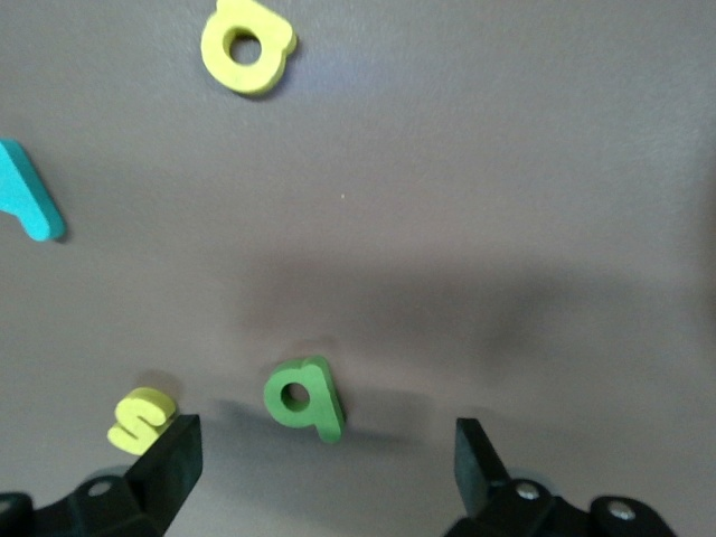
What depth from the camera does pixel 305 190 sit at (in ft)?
0.475

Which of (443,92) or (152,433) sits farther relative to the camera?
(152,433)

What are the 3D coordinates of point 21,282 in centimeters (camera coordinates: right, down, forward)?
(-12.5, 0.4, 15.8)

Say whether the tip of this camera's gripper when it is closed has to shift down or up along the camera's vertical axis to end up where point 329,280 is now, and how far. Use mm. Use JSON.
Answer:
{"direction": "up", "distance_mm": 56}

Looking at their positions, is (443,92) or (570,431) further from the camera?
(570,431)

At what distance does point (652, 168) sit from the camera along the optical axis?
138 millimetres

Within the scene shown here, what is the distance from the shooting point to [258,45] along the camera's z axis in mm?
135

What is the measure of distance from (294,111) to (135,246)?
0.241 ft

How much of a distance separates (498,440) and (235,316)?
0.109 meters

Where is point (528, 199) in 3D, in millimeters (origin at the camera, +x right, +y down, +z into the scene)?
(55, -23, 142)

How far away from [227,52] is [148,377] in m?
0.120

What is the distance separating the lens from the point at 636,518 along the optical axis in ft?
0.304

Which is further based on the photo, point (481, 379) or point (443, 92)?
point (481, 379)

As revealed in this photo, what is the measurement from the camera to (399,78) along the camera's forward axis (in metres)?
0.135

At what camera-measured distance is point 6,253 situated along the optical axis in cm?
15.5

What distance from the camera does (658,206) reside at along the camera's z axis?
0.460ft

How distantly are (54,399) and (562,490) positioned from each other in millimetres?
202

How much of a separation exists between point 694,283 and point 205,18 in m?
0.182

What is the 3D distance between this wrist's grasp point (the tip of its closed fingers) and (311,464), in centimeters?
2.0

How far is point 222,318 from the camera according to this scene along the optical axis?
157mm

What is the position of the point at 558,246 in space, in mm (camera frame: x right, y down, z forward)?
(67, -8, 145)

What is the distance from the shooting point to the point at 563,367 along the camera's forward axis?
15.5 centimetres

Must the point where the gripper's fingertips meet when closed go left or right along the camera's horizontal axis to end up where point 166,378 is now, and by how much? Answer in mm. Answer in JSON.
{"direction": "left", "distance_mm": 63}

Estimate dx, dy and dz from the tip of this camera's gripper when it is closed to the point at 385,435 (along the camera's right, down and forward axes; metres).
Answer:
(0.020, 0.003, 0.001)
